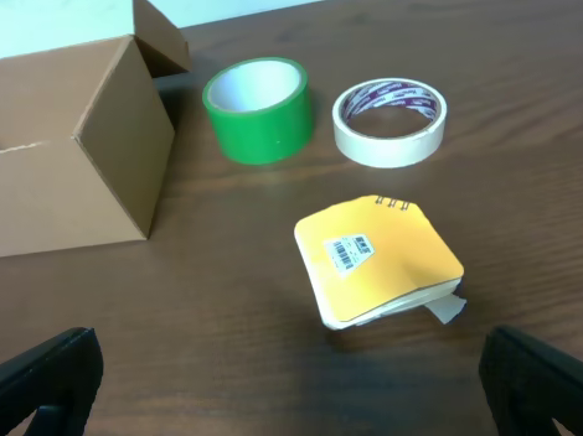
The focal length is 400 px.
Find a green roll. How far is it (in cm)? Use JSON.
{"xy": [259, 140], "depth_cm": 31.6}
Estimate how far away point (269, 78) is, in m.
0.356
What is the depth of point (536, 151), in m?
0.299
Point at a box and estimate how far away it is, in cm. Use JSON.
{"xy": [56, 124], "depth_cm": 36.7}
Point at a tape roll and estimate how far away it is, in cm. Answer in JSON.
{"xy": [395, 151], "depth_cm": 30.1}
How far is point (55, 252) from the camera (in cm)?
30.9
